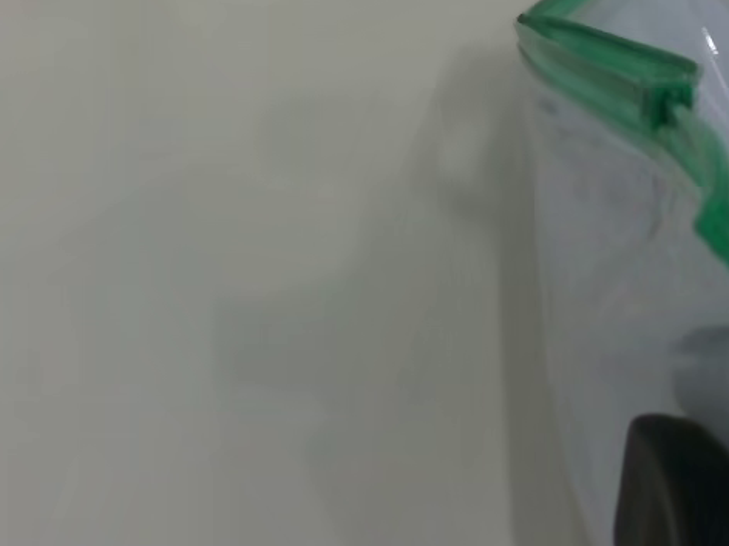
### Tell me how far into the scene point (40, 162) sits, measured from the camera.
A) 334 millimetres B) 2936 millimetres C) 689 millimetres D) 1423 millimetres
A) 334 millimetres

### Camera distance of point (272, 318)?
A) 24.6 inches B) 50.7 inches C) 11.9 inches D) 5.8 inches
C) 11.9 inches

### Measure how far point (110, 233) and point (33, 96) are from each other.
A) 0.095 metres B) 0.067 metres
B) 0.067 metres

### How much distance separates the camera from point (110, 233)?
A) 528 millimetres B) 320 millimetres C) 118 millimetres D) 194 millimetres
B) 320 millimetres

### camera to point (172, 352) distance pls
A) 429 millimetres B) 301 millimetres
B) 301 millimetres

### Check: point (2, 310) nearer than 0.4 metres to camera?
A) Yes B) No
A) Yes

